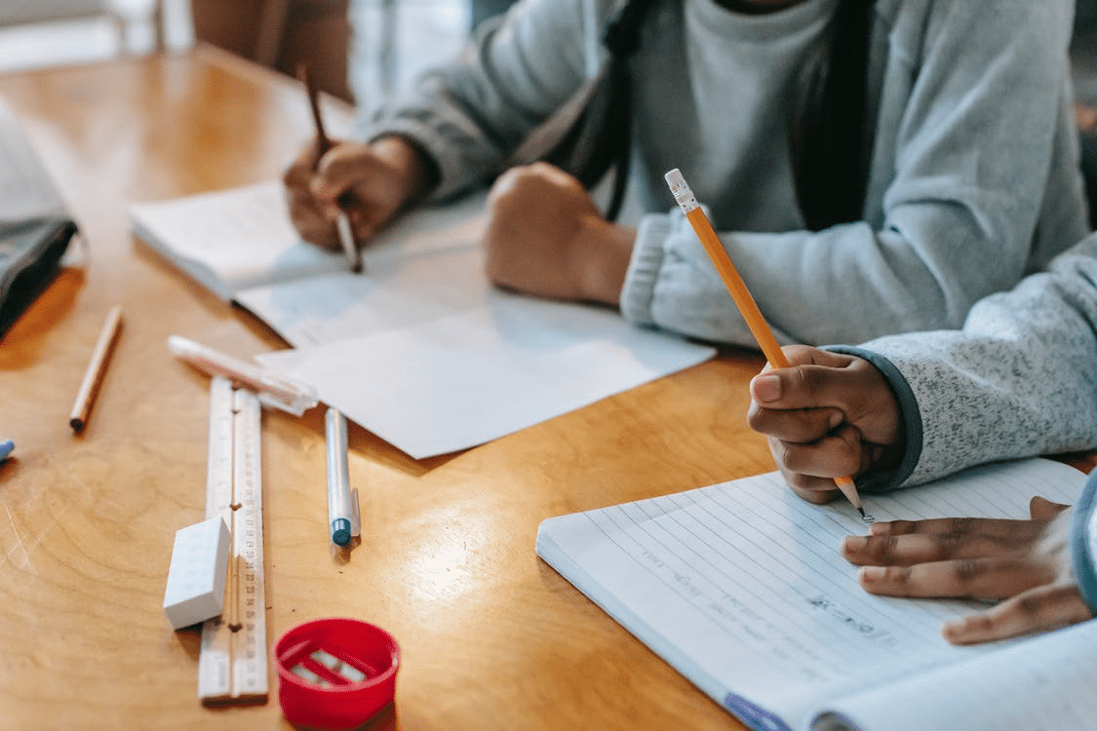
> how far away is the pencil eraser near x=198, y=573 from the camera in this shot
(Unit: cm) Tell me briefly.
That's 68.4 cm.
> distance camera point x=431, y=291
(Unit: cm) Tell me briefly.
Roughly 102.3 cm.
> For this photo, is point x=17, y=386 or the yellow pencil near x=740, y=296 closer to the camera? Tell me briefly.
The yellow pencil near x=740, y=296 is in front.
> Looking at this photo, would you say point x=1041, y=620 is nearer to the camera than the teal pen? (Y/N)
Y.
